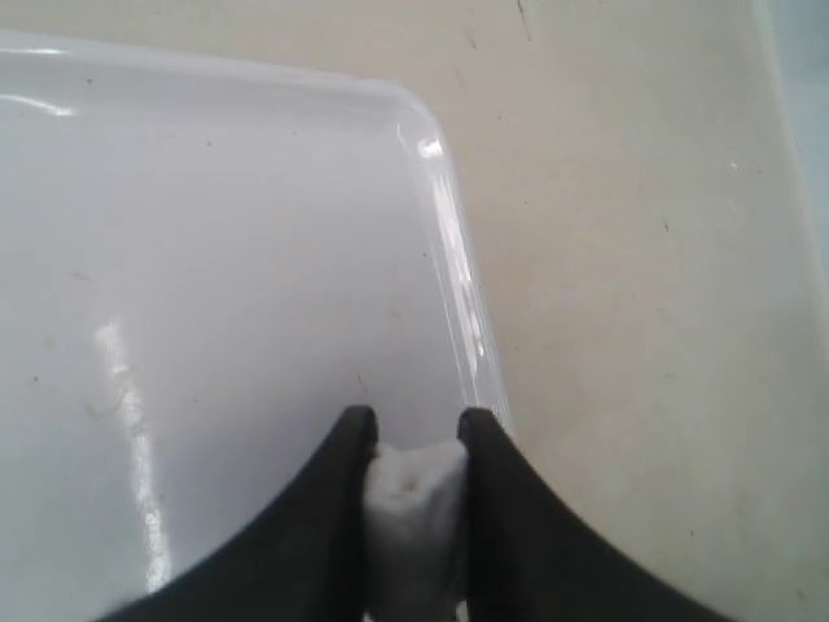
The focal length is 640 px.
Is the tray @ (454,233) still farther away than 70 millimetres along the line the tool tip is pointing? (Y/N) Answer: Y
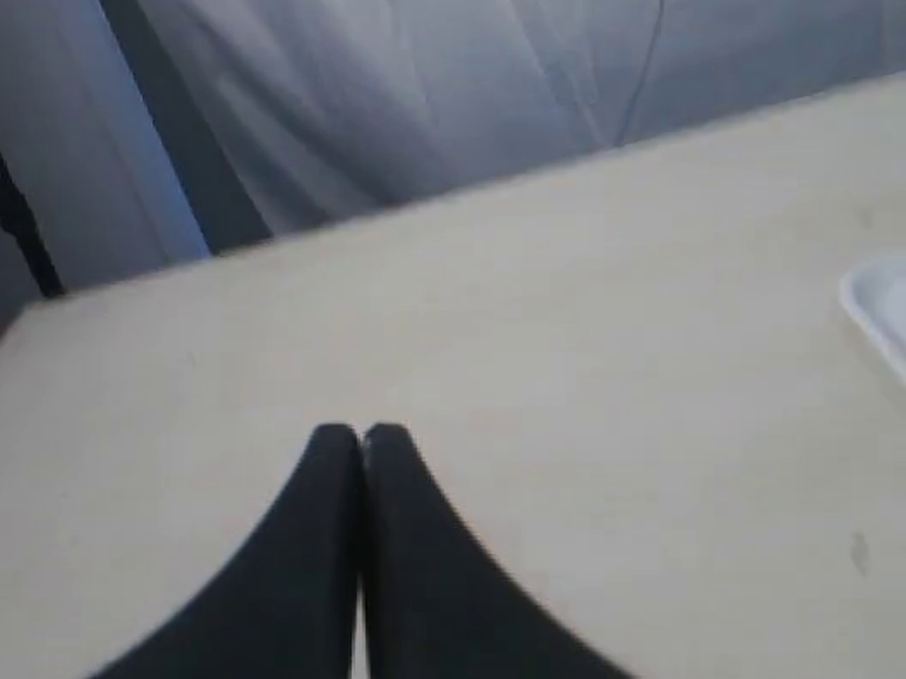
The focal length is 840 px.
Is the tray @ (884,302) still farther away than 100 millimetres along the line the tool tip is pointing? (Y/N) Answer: Y
